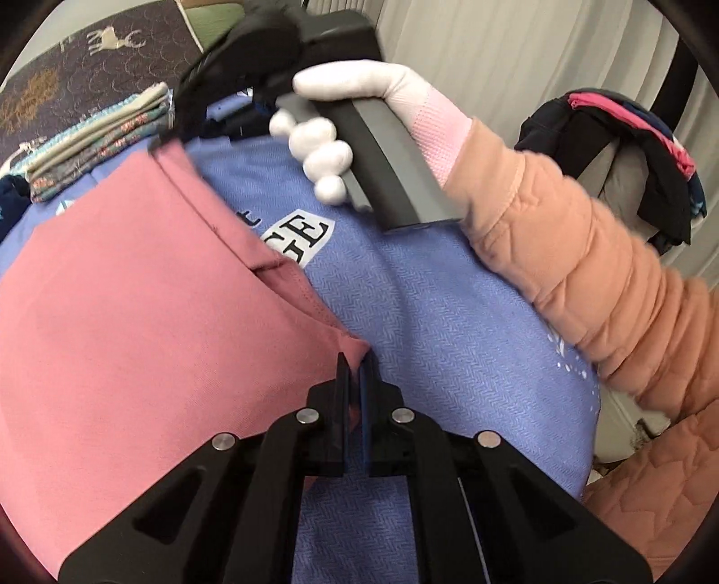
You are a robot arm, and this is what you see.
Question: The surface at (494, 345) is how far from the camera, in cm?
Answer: Looks like 14.9 cm.

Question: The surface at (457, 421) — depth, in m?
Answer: The surface at (457, 421) sits about 0.116 m away.

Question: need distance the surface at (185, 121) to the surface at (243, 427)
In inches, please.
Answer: roughly 7.4 in

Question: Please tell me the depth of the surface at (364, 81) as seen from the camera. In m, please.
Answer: I'd say 0.108 m.

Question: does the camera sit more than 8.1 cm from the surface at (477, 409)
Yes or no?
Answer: Yes

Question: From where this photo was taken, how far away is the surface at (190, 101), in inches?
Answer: 4.7 in, roughly.

